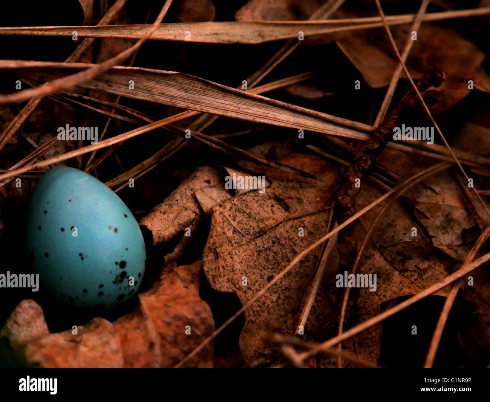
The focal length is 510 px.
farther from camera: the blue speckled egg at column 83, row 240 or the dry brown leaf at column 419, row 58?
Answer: dry brown leaf
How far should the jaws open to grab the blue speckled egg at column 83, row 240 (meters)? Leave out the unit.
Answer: 0.02
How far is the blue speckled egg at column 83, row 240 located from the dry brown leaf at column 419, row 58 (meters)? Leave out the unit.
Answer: 0.08
